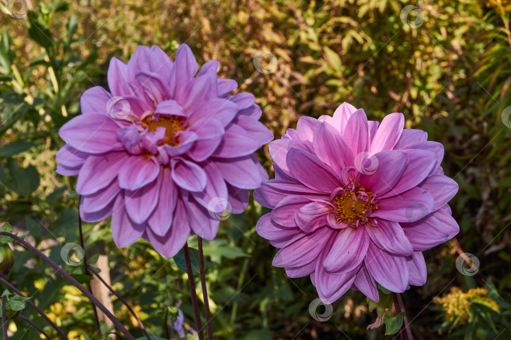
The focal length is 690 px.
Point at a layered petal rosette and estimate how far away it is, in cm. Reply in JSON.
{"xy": [163, 148], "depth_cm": 43.6}
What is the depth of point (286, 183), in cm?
49.6
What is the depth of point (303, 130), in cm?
50.7
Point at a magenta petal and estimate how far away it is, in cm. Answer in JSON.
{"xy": [164, 204], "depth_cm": 43.8}
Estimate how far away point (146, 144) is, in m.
0.442
